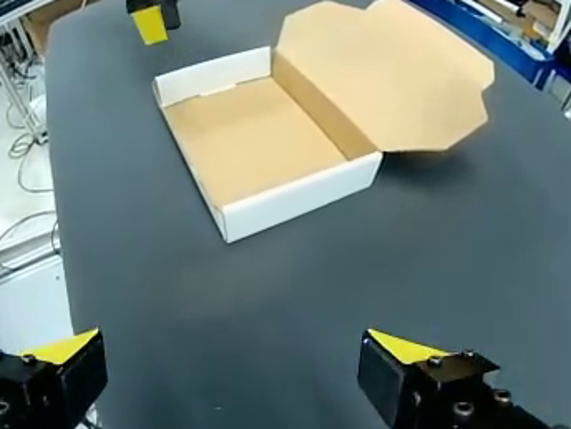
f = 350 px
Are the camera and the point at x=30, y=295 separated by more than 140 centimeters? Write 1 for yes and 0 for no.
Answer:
0
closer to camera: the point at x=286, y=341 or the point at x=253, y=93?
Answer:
The point at x=286, y=341.
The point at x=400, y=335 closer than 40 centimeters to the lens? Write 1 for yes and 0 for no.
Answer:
1
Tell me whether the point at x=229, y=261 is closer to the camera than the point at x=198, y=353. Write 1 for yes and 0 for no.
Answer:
0
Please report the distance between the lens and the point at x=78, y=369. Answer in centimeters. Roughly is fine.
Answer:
8 centimeters.
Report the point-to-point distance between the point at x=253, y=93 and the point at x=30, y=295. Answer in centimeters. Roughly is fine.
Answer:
100 centimeters.
